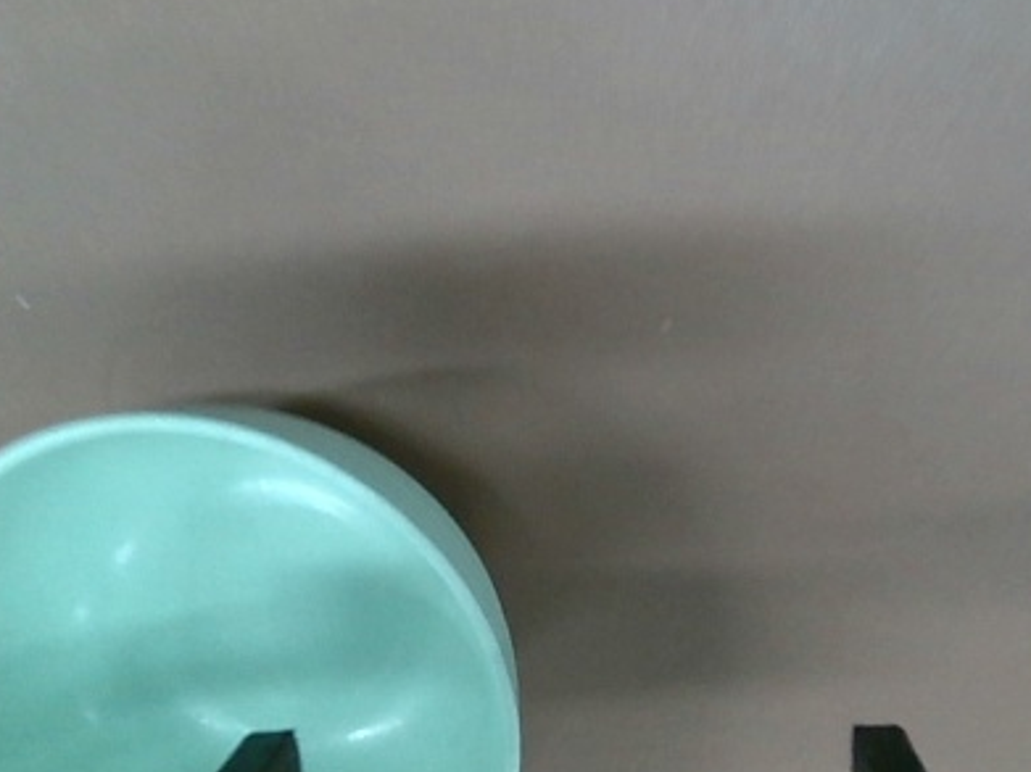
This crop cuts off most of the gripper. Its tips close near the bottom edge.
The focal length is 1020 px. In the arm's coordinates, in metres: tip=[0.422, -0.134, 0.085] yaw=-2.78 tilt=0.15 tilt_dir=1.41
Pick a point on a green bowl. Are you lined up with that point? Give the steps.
Green bowl: pixel (191, 686)
Where the gripper would land: (623, 540)
Gap right in the picture ≈ -0.111 m
Gap up in the picture ≈ -0.040 m
Picture right, in the arm's axes = (cos(yaw), sin(yaw)) = (cos(-2.78), sin(-2.78)) = (-0.935, -0.354)
Picture up, in the arm's axes = (-sin(yaw), cos(yaw)) = (0.354, -0.935)
Move = gap right · picture right + gap up · picture up = -0.111 · (-0.935, -0.354) + (-0.040) · (0.354, -0.935) = (0.090, 0.077) m
Goal = tip + move = (0.422, -0.134) + (0.090, 0.077) = (0.512, -0.057) m
Distance to move = √(0.090² + 0.077²) = 0.118 m
Lined up (within 0.02 m)? 0.118 ≥ 0.02, so no
